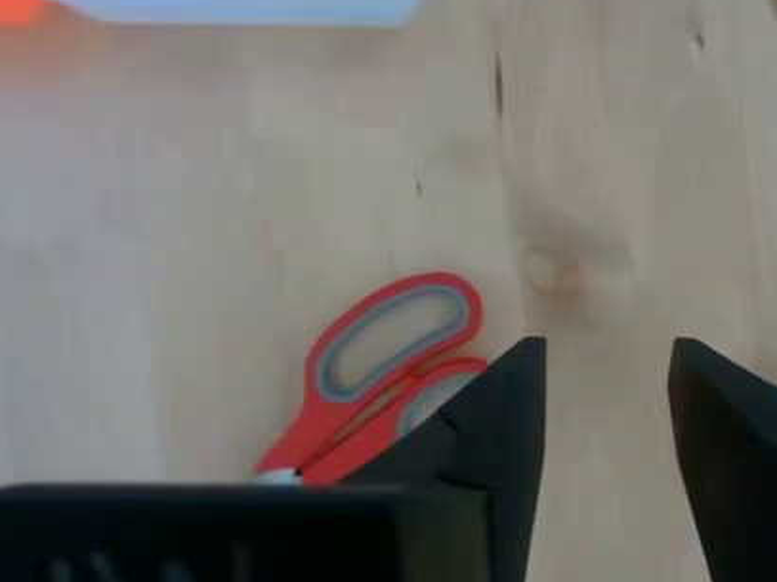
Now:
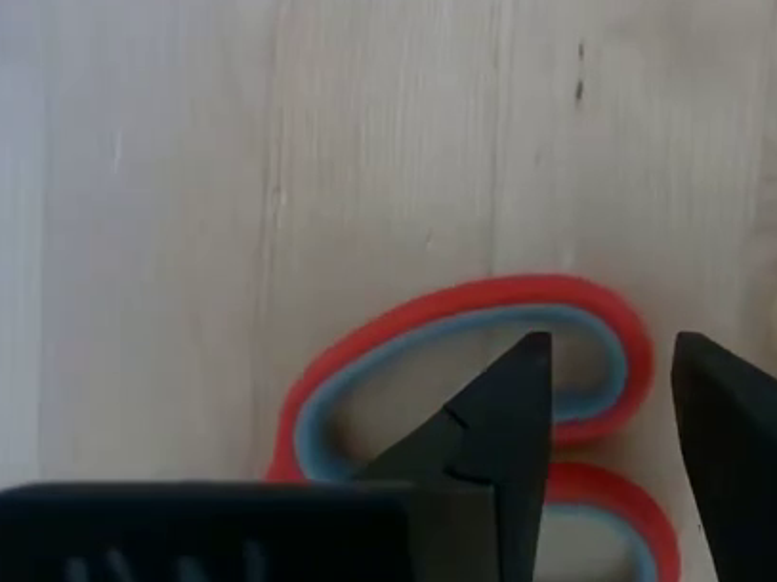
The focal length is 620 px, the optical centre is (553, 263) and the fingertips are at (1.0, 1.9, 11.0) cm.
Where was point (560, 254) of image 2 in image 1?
[427, 259]
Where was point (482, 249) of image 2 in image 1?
[389, 264]
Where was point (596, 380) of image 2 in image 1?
[453, 318]
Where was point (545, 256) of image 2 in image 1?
[420, 262]
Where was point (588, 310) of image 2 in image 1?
[449, 286]
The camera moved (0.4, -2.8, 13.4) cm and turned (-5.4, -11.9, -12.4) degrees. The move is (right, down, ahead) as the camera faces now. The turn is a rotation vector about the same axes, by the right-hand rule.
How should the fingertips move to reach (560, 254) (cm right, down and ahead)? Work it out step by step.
In image 1: (427, 259)
Lens distortion: small
Corrected for the turn = (427, 259) rotated by (5.4, 11.9, 12.4) degrees = (566, 188)
Shift in y = 188 - 254 = -66 px
Pixels from centre = 188 - 263 = -75 px
Depth = (focal length * move down - pixels from centre * move ahead) / shift = (620 * (-2.8) - (-75) * 13.4) / (-66) = (-1736 - (-1005)) / (-66) = -731 / (-66) = 11.1 cm
Right of the camera = (x - centre x) * depth / focal length = (560 - 553) * 11.1 / 620 = 0.1 cm
Down from the camera = (y - centre y) * depth / focal length = (254 - 263) * 11.1 / 620 = -0.2 cm
Offset = (right, down, depth) - fingertips = (0.1, -0.2, 11.1) - (1.0, 1.9, 11.0) = (-0.9, -2.1, 0.1) cm
If I closed now, would that point be between the fingertips? no
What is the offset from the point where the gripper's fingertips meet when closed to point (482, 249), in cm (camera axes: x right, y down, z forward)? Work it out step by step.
In image 1: (389, 264)
Lens distortion: small
Corrected for the turn = (389, 264) rotated by (5.4, 11.9, 12.4) degrees = (530, 186)
Shift in y = 186 - 249 = -63 px
Pixels from centre = 186 - 263 = -77 px
Depth = (focal length * move down - pixels from centre * move ahead) / shift = (620 * (-2.8) - (-77) * 13.4) / (-63) = (-1736 - (-1031.8)) / (-63) = -704.2 / (-63) = 11.2 cm
Right of the camera = (x - centre x) * depth / focal length = (482 - 553) * 11.2 / 620 = -1.3 cm
Down from the camera = (y - centre y) * depth / focal length = (249 - 263) * 11.2 / 620 = -0.3 cm
Offset = (right, down, depth) - fingertips = (-1.3, -0.3, 11.2) - (1.0, 1.9, 11.0) = (-2.3, -2.2, 0.2) cm
If I closed now, would that point be between the fingertips? no
